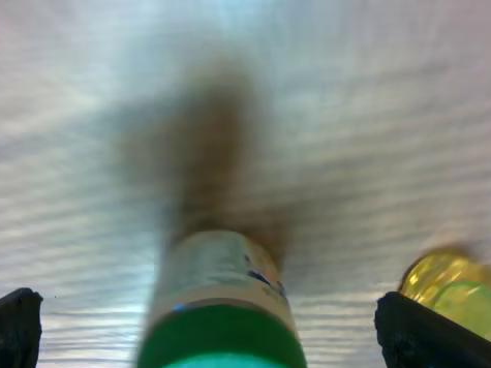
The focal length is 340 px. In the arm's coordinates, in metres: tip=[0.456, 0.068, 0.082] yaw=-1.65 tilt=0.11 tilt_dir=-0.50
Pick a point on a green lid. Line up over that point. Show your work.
Green lid: pixel (216, 337)
Going straight down, the gripper lands at: (210, 199)
Gap right in the image ≈ 0.000 m
Gap up in the image ≈ -0.014 m
Image right, in the arm's axes = (cos(yaw), sin(yaw)) = (cos(-1.65), sin(-1.65)) = (-0.079, -0.997)
Image up, in the arm's axes = (-sin(yaw), cos(yaw)) = (0.997, -0.079)
Move = gap right × image right + gap up × image up = 0.000 × (-0.079, -0.997) + (-0.014) × (0.997, -0.079) = (-0.014, 0.001) m
Target = tip + move = (0.456, 0.068) + (-0.014, 0.001) = (0.442, 0.069) m
Length of the move = √((-0.014)² + 0.001²) = 0.014 m
Lined up already (within 0.02 m)? 0.014 < 0.02, so yes
